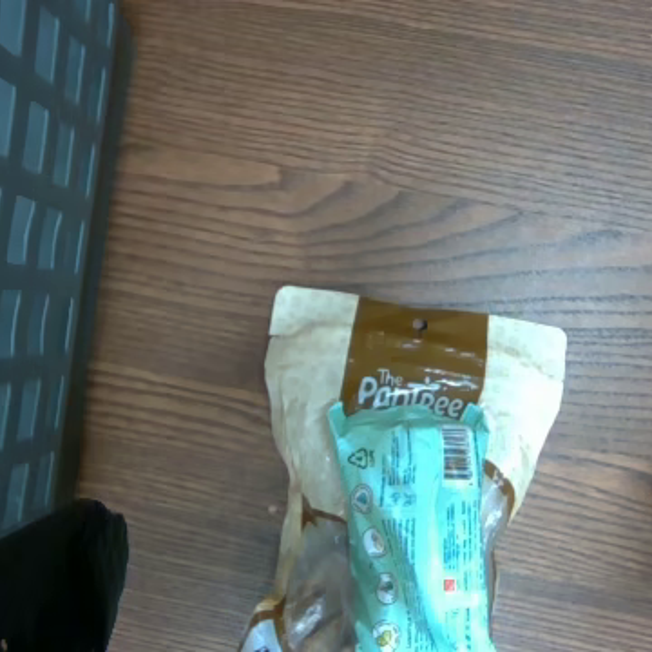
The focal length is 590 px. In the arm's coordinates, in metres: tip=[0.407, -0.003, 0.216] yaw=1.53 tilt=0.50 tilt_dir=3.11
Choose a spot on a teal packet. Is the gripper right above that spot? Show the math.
Teal packet: at (408, 517)
Spot straight below the gripper: (401, 414)
Offset right in the image ≈ 0.004 m
Offset up in the image ≈ -0.044 m
Image right, in the arm's axes = (cos(yaw), sin(yaw)) = (cos(1.53), sin(1.53)) = (0.041, 0.999)
Image up, in the arm's axes = (-sin(yaw), cos(yaw)) = (-0.999, 0.041)
Move = offset right × image right + offset up × image up = 0.004 × (0.041, 0.999) + (-0.044) × (-0.999, 0.041) = (0.044, 0.002) m
New position = tip + move = (0.407, -0.003) + (0.044, 0.002) = (0.451, -0.001) m
Length of the move = √(0.044² + 0.002²) = 0.044 m
Lined up (within 0.02 m)? 0.044 ≥ 0.02, so no
